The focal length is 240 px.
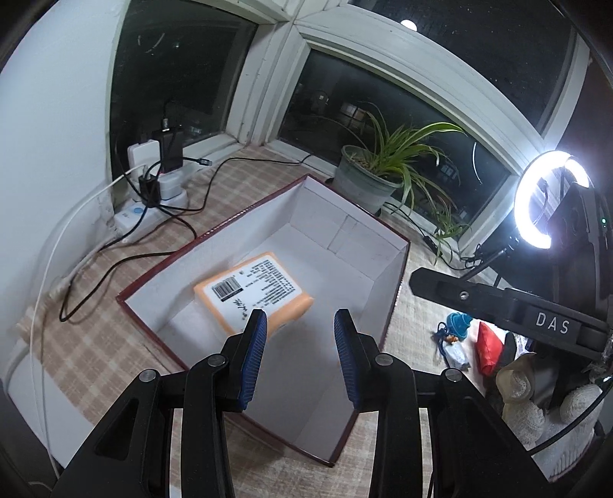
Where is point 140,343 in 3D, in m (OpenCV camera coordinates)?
(-0.168, 0.092, 0.190)

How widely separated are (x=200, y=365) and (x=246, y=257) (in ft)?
0.831

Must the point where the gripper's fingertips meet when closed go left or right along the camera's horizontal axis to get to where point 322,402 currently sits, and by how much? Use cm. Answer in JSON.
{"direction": "right", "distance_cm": 2.2}

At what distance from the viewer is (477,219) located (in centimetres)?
53.9

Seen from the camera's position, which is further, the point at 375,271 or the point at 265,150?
the point at 265,150

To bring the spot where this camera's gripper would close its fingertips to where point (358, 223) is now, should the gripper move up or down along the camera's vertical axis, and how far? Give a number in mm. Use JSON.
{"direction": "up", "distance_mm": 81}

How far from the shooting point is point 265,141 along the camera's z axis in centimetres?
58.6

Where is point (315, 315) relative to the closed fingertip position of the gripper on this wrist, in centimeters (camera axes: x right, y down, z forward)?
(1.8, 4.4, 16.7)

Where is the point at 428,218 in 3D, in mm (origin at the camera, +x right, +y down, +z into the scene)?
(369, -105, 610)

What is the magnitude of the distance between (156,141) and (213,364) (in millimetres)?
318

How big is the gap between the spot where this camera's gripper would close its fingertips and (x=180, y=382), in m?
0.078

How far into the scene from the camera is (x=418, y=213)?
2.016 feet

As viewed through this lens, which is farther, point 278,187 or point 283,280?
point 278,187

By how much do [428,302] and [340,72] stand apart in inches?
21.90

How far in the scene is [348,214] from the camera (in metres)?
0.341

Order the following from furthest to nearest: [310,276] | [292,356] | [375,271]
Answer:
[375,271]
[310,276]
[292,356]

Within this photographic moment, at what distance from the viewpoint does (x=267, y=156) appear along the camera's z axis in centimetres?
55.7

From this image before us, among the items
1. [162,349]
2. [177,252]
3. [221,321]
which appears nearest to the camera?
[162,349]

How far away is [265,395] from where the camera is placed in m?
0.207

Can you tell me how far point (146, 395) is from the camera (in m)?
0.052

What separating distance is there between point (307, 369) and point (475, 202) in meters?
0.619

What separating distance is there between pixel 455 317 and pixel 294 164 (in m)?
0.515

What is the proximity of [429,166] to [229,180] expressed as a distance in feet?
1.595

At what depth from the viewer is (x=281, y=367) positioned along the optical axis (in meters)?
0.235

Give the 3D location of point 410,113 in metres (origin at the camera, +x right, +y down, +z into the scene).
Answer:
(0.262, -0.342, 0.451)

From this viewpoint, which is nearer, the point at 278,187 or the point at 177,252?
the point at 177,252

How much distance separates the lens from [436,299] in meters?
0.122
